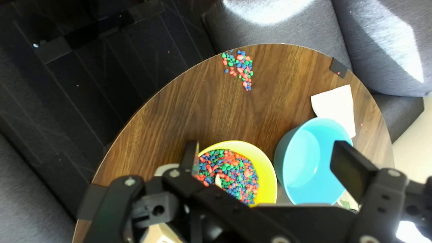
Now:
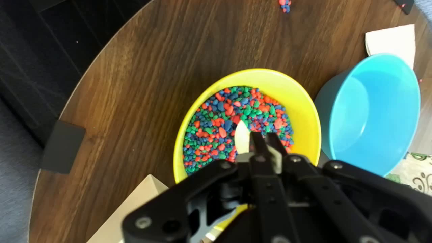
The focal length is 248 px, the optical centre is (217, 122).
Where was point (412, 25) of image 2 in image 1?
[348, 85]
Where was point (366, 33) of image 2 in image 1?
[311, 97]
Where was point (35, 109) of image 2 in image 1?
[39, 149]
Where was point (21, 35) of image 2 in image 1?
[27, 84]
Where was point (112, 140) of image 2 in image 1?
hidden
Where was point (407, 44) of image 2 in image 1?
[345, 99]
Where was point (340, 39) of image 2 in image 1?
[291, 103]
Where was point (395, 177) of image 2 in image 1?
[346, 203]
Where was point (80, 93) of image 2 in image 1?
[106, 163]
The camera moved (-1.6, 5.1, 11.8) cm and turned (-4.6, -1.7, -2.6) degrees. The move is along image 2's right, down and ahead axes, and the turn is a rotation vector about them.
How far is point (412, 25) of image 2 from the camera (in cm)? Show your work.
Same point in image 1: (348, 85)
Lens distortion: small
Without the rotation = (348, 85) rotated by (4.6, 1.7, 2.6) degrees = (362, 70)
Disparity in x = 362 - 412 = -50 px
Pixels from centre = 362 - 217 = 145 px
Depth = (focal length * move right - pixels from centre * move ahead) / disparity = (248 * (-1.6) - 145 * 11.8) / (-50) = (-396.8 - 1711) / (-50) = -2107.8 / (-50) = 42.2 cm
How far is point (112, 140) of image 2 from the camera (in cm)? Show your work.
Same point in image 1: hidden, so can't triangulate
Estimated depth ~ 26.2 cm
